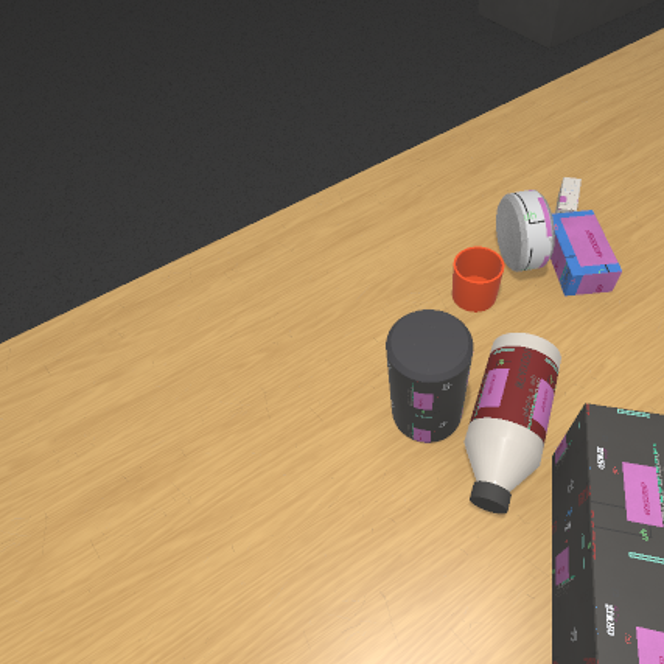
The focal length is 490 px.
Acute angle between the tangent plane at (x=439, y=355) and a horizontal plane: 0°
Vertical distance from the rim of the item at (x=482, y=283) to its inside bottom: 4.3 centimeters
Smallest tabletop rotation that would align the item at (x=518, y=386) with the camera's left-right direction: 66°
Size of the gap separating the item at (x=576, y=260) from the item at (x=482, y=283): 7.0 centimeters
